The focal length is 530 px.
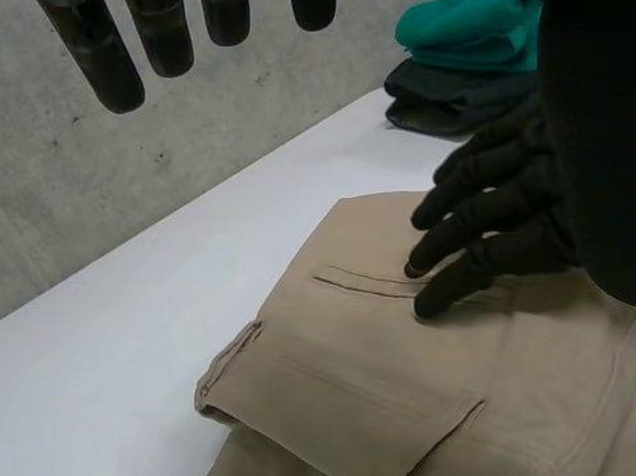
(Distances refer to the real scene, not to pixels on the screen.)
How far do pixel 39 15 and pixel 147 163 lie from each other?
0.214 metres

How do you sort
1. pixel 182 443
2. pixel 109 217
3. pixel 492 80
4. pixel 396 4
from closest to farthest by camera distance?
1. pixel 182 443
2. pixel 492 80
3. pixel 109 217
4. pixel 396 4

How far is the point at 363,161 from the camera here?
0.631 metres

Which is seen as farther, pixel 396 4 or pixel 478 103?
pixel 396 4

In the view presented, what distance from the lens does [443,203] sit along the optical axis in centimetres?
25.9

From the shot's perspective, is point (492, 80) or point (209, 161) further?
point (209, 161)

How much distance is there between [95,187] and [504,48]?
52.1cm

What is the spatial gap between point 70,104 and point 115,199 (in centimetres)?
13.0

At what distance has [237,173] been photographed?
812 mm

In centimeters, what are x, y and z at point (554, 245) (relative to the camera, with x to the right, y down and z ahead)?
(9.0, 0.3, 19.7)

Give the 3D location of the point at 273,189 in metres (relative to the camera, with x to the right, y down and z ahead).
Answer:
(-0.056, -0.062, 0.666)

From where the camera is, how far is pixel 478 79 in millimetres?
572

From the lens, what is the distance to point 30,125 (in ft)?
2.052

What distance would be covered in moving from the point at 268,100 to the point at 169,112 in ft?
0.552

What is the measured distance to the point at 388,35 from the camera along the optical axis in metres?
0.982

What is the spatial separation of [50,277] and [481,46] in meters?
0.585

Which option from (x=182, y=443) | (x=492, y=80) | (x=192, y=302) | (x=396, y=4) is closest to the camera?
(x=182, y=443)

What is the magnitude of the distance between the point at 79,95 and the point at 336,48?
44.1 cm

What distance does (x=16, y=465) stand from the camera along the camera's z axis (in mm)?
358

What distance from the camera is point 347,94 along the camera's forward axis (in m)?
0.934

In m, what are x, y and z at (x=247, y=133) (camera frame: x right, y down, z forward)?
(-0.109, -0.163, 0.814)

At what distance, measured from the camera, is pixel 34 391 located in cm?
44.0

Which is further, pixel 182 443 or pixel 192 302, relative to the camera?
pixel 192 302
